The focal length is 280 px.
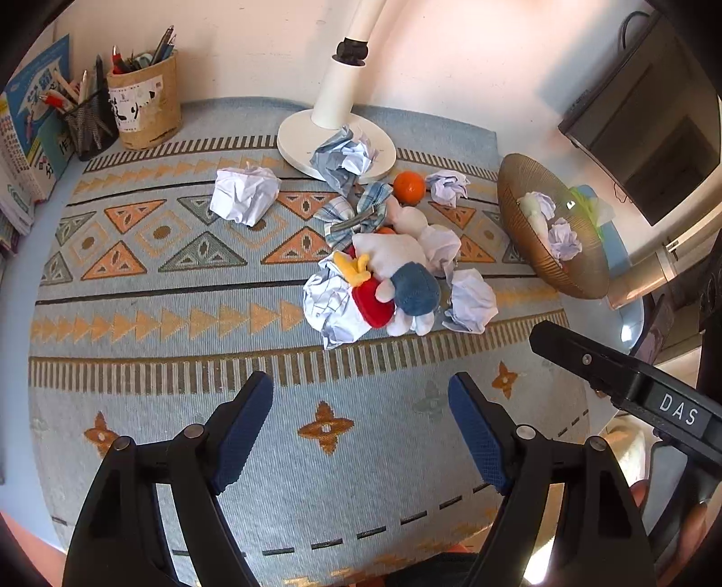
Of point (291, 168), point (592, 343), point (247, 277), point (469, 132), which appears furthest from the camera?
point (469, 132)

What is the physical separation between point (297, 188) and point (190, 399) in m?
0.23

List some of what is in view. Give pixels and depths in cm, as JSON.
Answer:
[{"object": "light blue mat", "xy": [181, 316], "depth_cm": 19.9}]

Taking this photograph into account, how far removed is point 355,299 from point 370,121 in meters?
0.32

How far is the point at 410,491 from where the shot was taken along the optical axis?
0.20 meters

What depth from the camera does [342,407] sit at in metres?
0.21

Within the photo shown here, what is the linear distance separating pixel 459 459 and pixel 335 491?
0.395ft

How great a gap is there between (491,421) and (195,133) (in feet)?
1.38

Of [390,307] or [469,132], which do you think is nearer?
[390,307]

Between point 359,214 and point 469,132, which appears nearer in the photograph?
point 359,214

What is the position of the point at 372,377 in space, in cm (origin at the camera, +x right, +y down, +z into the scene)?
(1.2, 6.5, 23.0)

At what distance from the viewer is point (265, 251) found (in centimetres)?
24.5

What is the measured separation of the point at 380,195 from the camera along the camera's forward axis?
0.25 meters

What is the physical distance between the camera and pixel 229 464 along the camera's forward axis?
0.07 meters

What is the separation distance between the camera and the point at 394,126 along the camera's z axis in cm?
39.2

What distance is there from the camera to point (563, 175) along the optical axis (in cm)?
54.8

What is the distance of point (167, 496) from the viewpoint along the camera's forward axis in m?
0.14

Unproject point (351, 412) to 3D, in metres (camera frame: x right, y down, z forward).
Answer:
(-0.006, 0.090, 0.214)
